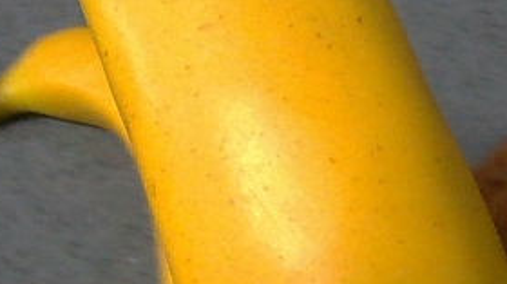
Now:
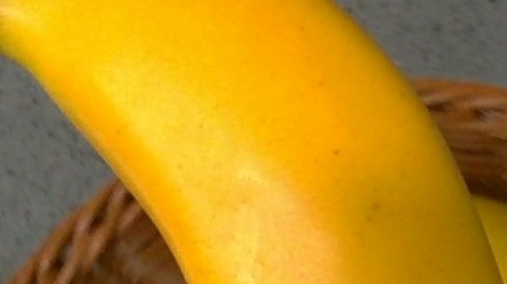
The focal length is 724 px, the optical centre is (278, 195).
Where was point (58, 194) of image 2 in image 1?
hidden
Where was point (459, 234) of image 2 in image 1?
moved
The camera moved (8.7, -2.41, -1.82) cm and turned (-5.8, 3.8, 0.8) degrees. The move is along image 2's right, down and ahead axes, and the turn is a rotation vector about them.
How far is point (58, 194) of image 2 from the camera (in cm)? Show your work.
In image 1: hidden, so can't triangulate
Estimated depth ≈ 28.6 cm
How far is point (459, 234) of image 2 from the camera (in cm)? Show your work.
In image 1: it moved, so can't triangulate
Estimated depth ≈ 7.6 cm
